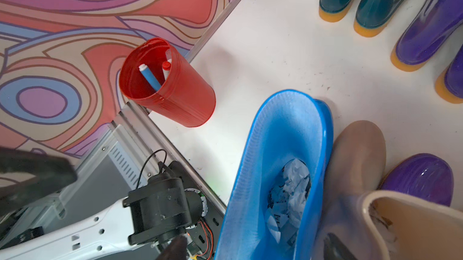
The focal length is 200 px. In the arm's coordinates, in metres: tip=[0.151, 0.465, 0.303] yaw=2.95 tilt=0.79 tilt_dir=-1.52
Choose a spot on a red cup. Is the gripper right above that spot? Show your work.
Red cup: pixel (167, 91)
Spot straight below the gripper: (295, 210)
Gap right in the image ≈ -0.181 m
Gap up in the image ≈ 0.169 m
Image right, in the arm's axes = (cos(yaw), sin(yaw)) = (cos(2.95), sin(2.95)) = (-0.982, 0.190)
Image up, in the arm's axes = (-sin(yaw), cos(yaw)) = (-0.190, -0.982)
Move = gap right × image right + gap up × image up = -0.181 × (-0.982, 0.190) + 0.169 × (-0.190, -0.982) = (0.146, -0.200) m
Target = tip + move = (0.151, 0.465) + (0.146, -0.200) = (0.297, 0.265) m
Distance to move = √(0.146² + (-0.200)²) = 0.248 m
Lined up (within 0.02 m)? 0.248 ≥ 0.02, so no
